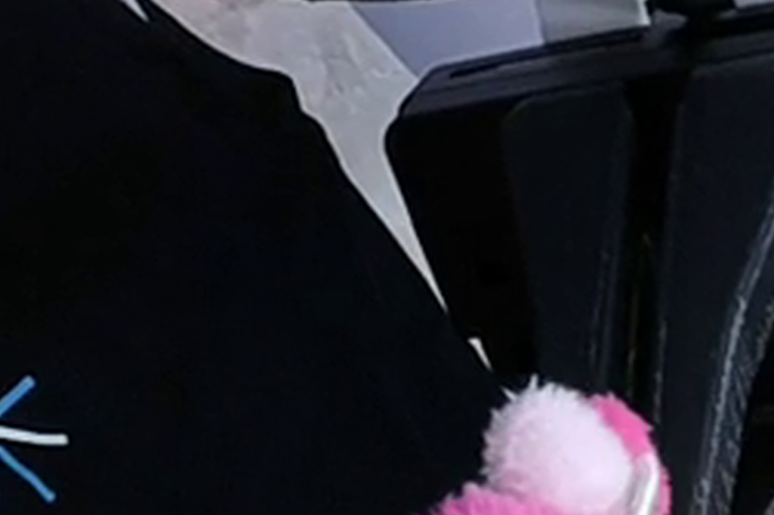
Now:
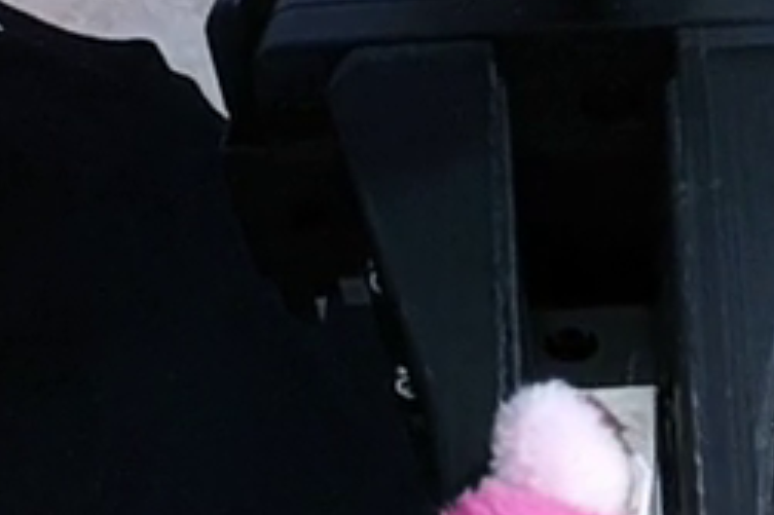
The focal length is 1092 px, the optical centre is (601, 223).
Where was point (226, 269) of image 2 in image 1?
[328, 316]
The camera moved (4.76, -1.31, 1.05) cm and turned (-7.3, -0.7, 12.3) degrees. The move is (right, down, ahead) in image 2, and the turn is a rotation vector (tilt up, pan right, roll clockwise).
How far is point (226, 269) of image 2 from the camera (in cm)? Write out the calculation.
In image 1: (328, 316)
Lens distortion: too large to triangulate
Estimated depth ≈ 39.4 cm
